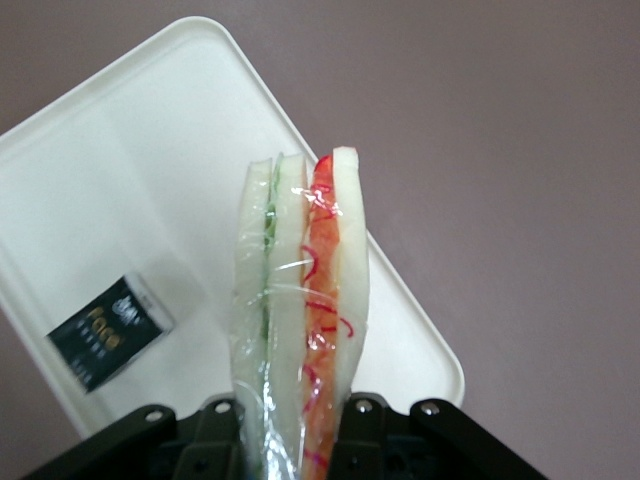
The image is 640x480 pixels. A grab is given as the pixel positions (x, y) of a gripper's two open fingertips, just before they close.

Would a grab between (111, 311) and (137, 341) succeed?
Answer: No

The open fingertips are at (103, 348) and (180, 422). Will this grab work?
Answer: No

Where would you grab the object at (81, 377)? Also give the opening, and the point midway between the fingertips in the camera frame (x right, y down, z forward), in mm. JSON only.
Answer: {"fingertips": [[90, 293], [149, 368]], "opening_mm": 75, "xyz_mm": [-159, 70, 298]}

